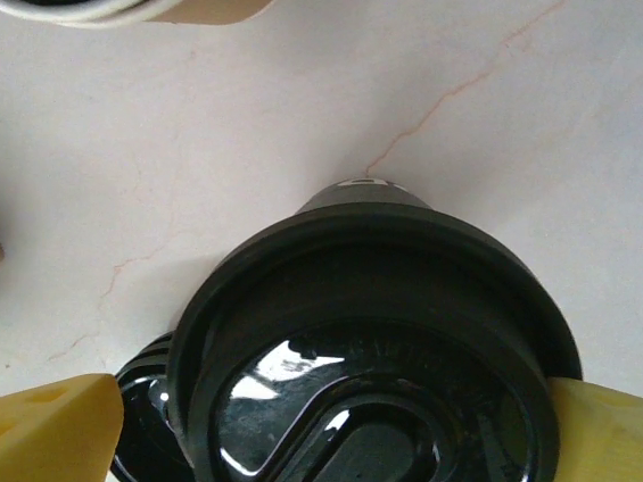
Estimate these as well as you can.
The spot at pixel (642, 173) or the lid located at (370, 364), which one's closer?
It looks like the lid located at (370, 364) is nearer.
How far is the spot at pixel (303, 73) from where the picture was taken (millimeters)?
The depth is 187 mm.
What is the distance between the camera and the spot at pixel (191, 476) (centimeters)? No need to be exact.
About 22 cm from the camera.
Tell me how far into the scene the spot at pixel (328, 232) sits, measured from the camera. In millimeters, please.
Somewhere near 85 mm.
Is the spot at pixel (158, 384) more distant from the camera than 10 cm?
Yep
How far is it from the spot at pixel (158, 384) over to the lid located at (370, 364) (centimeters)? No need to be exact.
That's roughly 16 cm.
